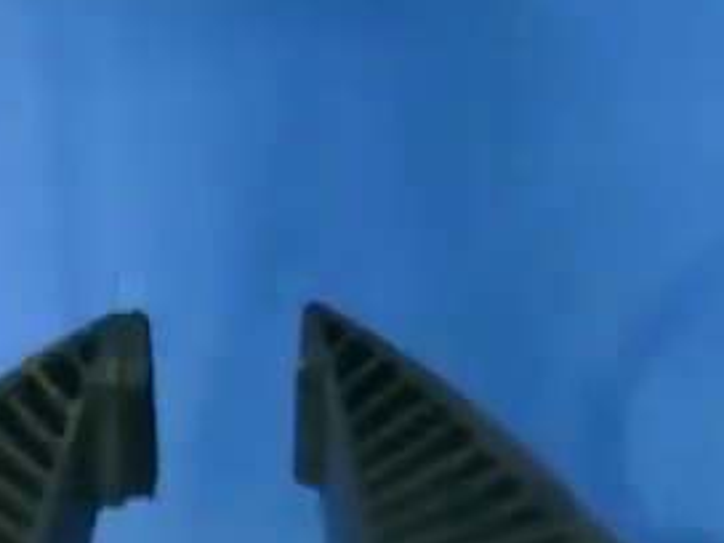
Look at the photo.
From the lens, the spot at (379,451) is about 0.108 m away.
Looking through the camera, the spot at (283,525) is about 0.209 m away.
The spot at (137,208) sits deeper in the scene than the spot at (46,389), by 0.082 m.
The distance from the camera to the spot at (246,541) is 0.209 m.
